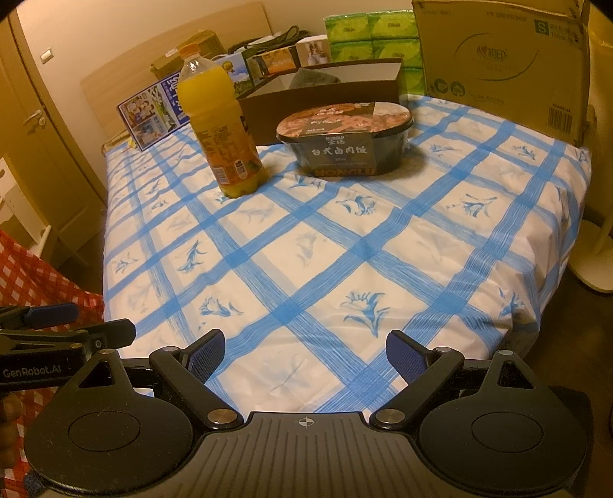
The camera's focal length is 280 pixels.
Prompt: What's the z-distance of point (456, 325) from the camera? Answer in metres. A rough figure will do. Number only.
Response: 0.23

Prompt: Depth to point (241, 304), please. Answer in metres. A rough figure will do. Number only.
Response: 0.32

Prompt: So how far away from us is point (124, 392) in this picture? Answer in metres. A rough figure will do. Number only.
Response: 0.06

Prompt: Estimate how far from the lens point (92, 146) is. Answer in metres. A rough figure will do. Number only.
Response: 1.38

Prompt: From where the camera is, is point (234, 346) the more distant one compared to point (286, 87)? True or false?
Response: false

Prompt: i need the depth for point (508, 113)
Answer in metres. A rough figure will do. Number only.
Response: 0.45

